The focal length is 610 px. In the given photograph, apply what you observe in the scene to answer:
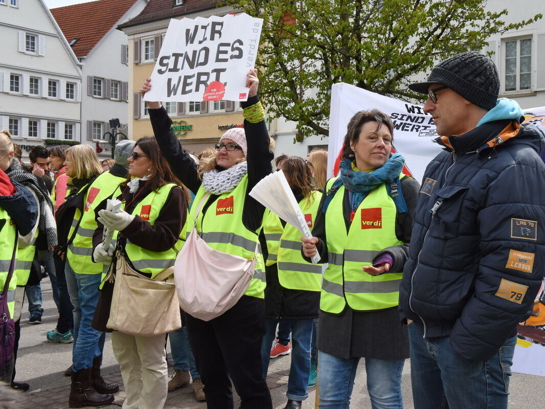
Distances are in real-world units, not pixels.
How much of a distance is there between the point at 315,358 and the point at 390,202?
2761 millimetres

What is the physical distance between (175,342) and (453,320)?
3509mm

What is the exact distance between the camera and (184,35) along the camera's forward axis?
154 inches

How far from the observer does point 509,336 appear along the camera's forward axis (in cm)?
235

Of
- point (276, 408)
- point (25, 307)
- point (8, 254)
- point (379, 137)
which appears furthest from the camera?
point (25, 307)

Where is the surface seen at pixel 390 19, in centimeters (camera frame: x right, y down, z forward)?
(306, -482, 1585)

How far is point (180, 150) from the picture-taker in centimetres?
406

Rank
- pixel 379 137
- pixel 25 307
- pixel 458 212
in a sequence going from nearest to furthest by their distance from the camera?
pixel 458 212 → pixel 379 137 → pixel 25 307

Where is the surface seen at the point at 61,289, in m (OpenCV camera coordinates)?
(-2.45, 0.98, 7.09)

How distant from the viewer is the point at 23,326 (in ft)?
25.8

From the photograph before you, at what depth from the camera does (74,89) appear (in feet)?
136

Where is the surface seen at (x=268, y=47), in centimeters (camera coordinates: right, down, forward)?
(-12, -446, 1733)

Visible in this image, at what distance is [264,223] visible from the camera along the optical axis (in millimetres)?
5461

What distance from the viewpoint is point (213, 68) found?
3656 mm

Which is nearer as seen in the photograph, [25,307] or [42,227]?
[42,227]

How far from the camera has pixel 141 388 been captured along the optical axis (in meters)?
4.41

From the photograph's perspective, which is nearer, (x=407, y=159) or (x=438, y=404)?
(x=438, y=404)

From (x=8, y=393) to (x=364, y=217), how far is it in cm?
239

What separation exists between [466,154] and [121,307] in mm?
2502

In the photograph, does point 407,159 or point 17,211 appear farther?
point 407,159

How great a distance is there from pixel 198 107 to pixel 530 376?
27.0 meters

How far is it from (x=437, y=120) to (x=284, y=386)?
138 inches

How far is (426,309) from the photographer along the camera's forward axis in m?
2.47
